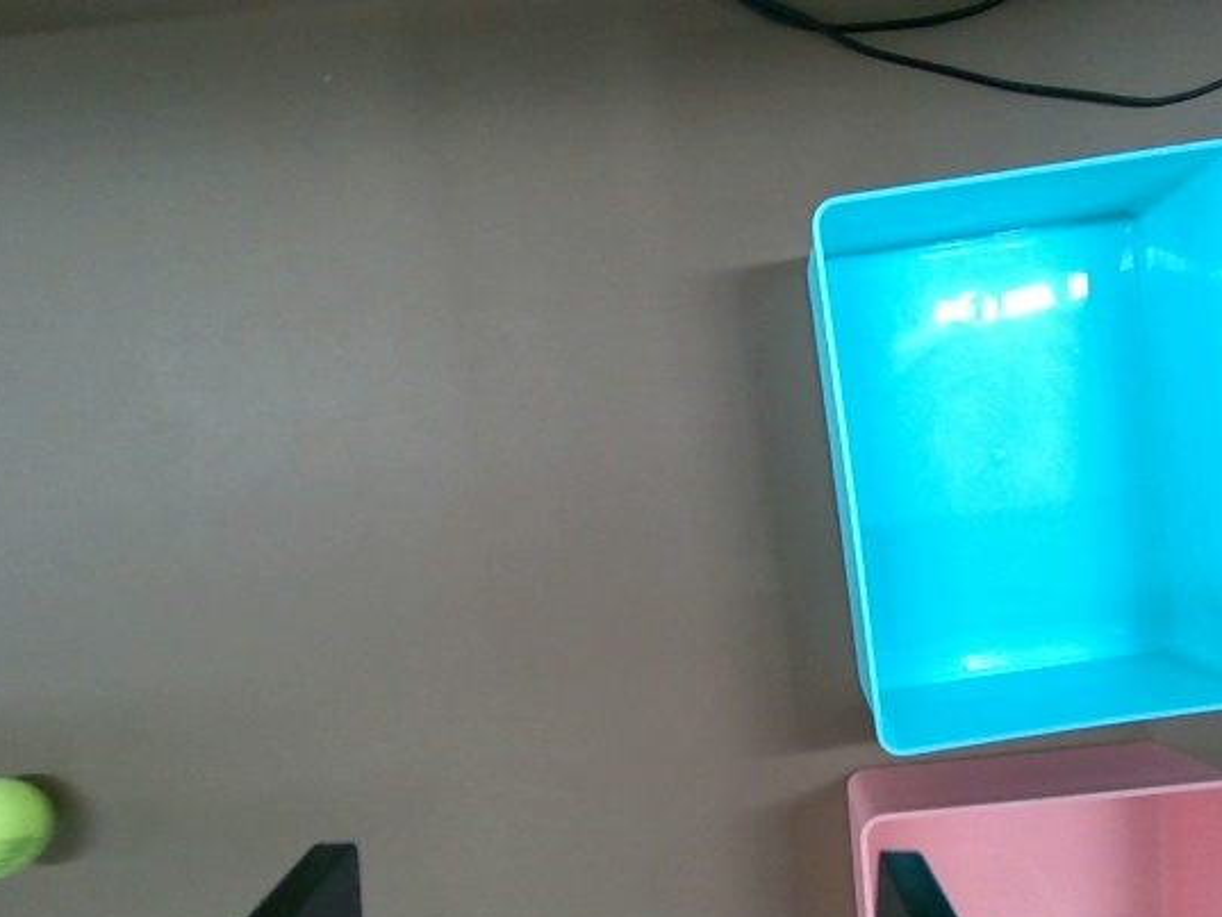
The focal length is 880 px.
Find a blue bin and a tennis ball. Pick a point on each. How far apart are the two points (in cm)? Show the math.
Blue bin: pixel (1038, 335), depth ≈ 58.1 cm
Tennis ball: pixel (3, 820), depth ≈ 58.1 cm
Difference across the image ≈ 76.0 cm
Depth difference = 58.1 − 58.1 = 0.0 cm
Total distance = √(difference across the image² + depth difference²) = √(76.0² + 0.0²) = 76.0 cm
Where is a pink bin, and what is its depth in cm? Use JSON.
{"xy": [1100, 863], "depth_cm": 61.8}
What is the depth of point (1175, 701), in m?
0.513
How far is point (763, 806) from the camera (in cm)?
61.7
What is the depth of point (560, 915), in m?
0.626
